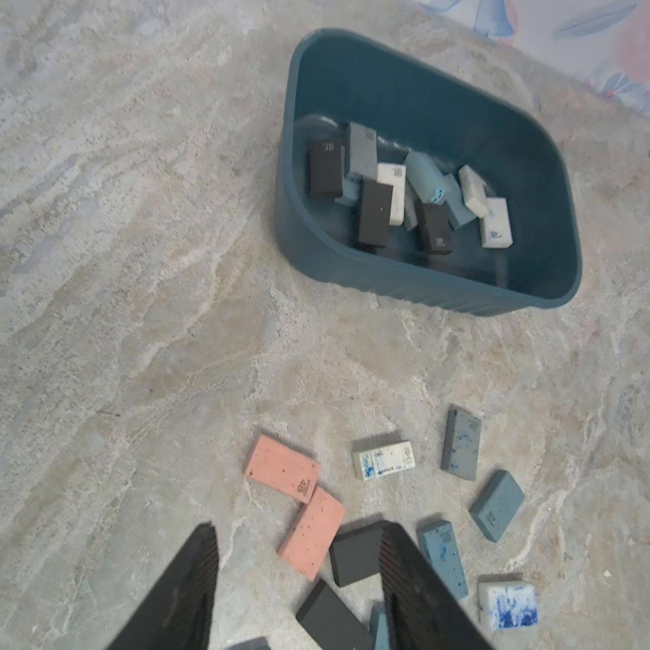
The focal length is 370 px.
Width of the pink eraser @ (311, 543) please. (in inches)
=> 1.0 in
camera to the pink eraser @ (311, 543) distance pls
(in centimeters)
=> 21.9 cm
